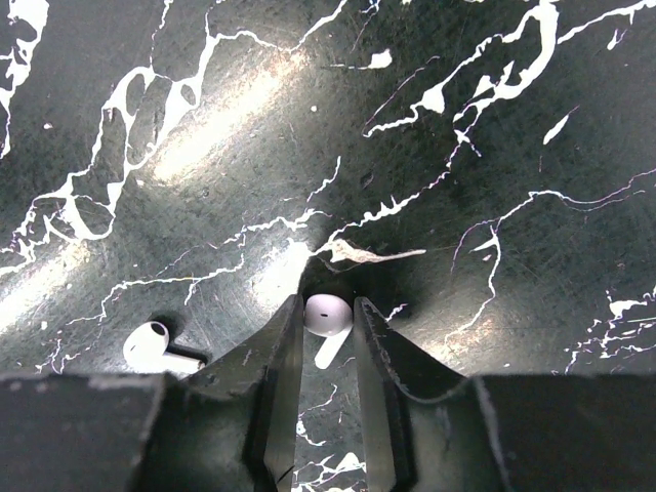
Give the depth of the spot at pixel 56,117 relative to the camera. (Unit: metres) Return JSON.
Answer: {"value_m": 0.145}
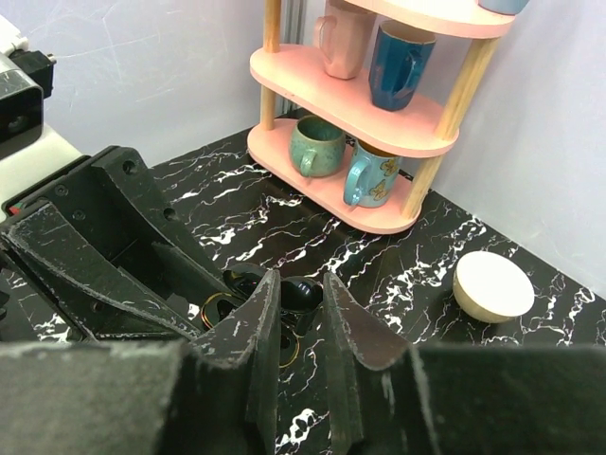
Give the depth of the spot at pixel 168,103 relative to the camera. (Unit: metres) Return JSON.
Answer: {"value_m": 0.720}
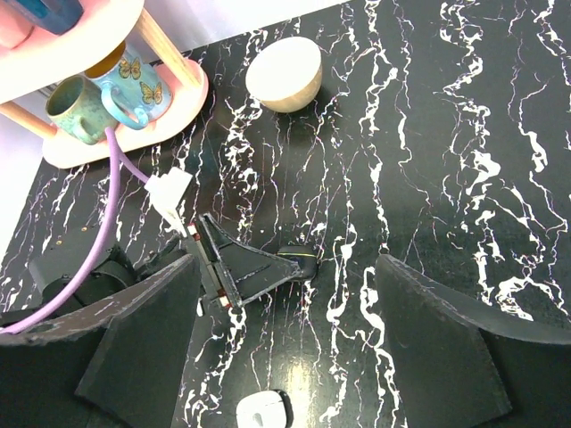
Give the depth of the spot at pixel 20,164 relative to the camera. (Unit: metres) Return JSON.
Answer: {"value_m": 0.756}
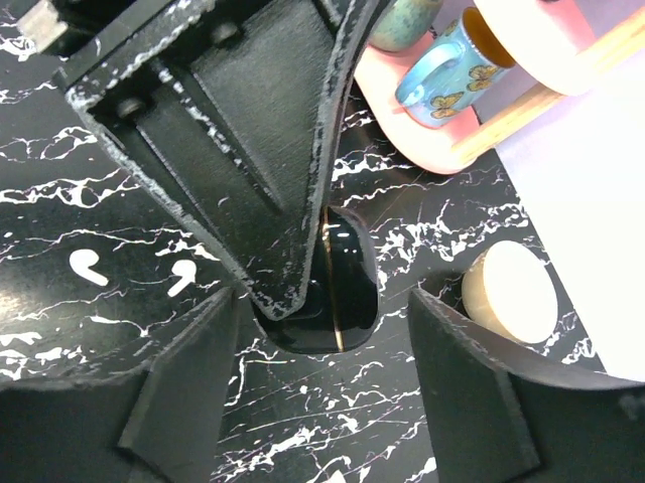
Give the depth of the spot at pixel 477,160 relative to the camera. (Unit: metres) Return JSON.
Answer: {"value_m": 0.587}
